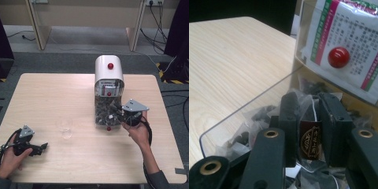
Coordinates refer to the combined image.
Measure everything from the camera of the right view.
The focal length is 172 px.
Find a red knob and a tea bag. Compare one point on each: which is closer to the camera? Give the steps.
Red knob: pixel (339, 57), depth ≈ 13.5 cm
Tea bag: pixel (310, 138), depth ≈ 8.9 cm
Depths: 8.9 < 13.5
Closer: tea bag
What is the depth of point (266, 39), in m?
0.473
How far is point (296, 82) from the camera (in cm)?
21.9
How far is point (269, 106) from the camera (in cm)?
19.1
